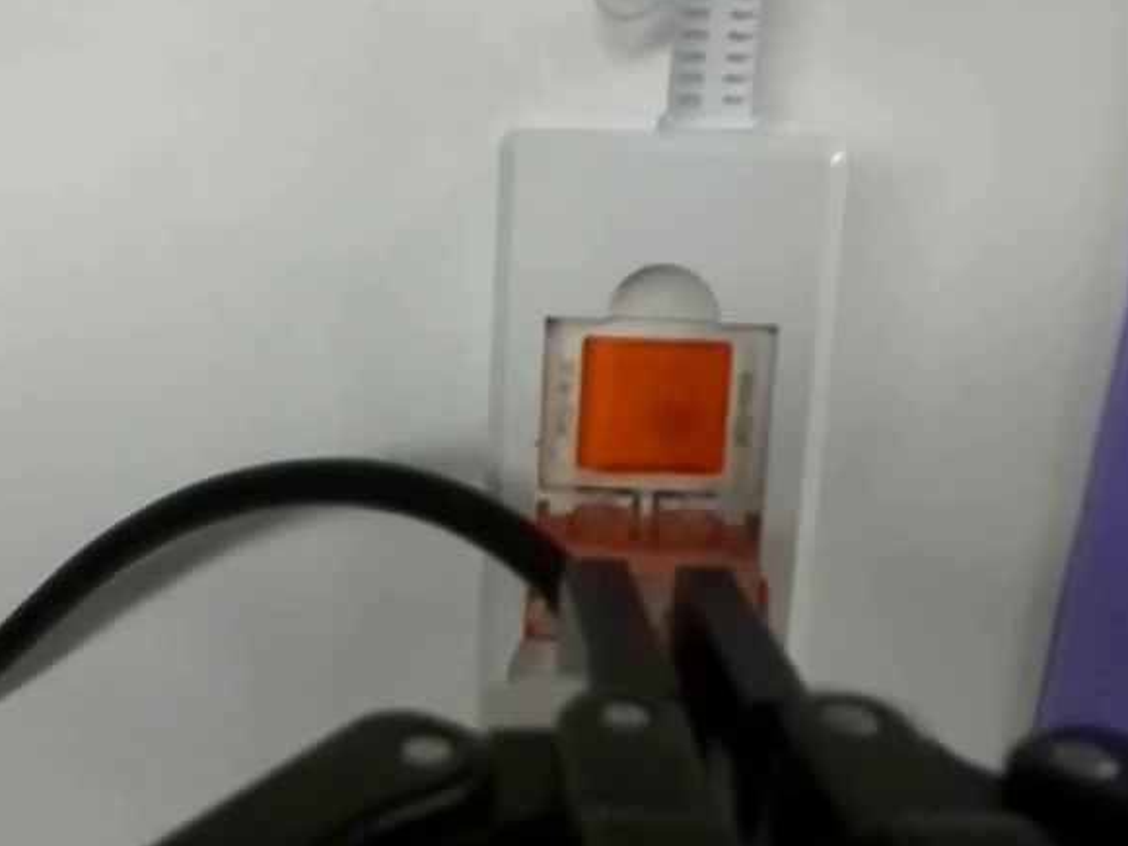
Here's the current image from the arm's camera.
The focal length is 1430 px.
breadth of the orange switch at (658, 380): 0.022 m
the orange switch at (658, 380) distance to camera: 0.209 m
